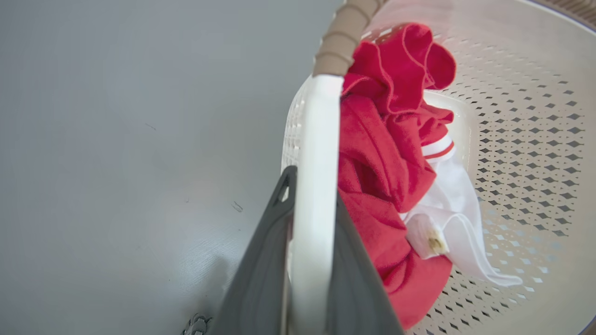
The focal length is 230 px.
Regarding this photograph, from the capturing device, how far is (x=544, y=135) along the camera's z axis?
0.688ft

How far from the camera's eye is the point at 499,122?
0.788 feet

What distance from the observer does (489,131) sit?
251 mm

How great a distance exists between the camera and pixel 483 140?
25.8 centimetres

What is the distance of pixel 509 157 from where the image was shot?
9.44 inches

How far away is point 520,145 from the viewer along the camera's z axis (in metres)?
0.229
